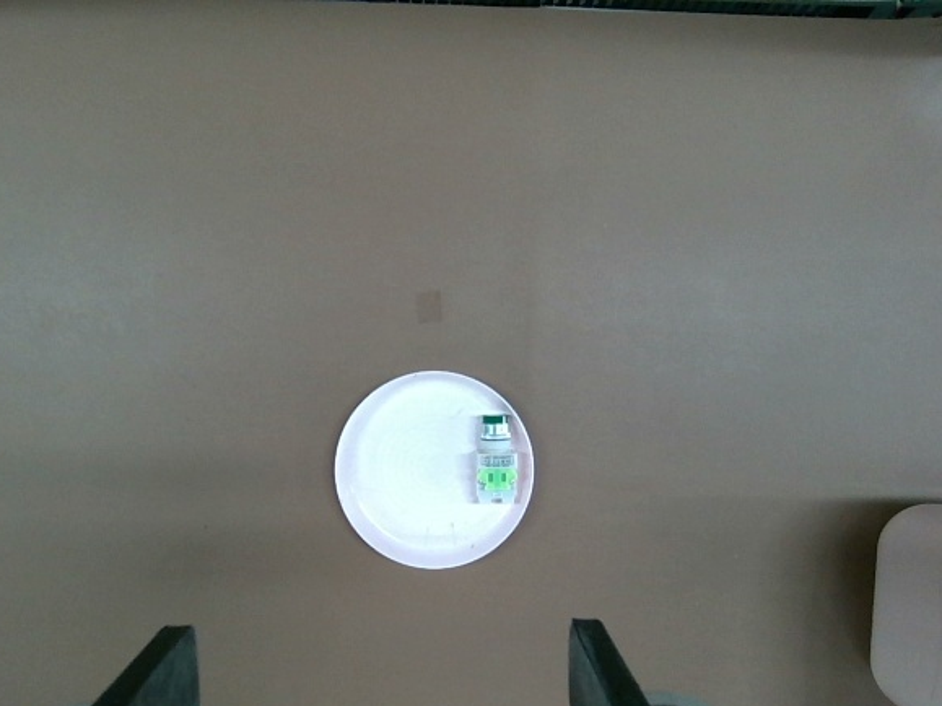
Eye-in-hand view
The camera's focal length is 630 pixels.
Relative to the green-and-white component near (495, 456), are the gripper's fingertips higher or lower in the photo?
lower
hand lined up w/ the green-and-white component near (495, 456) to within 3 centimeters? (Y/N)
N
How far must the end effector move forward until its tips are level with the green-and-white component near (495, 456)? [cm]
41.0
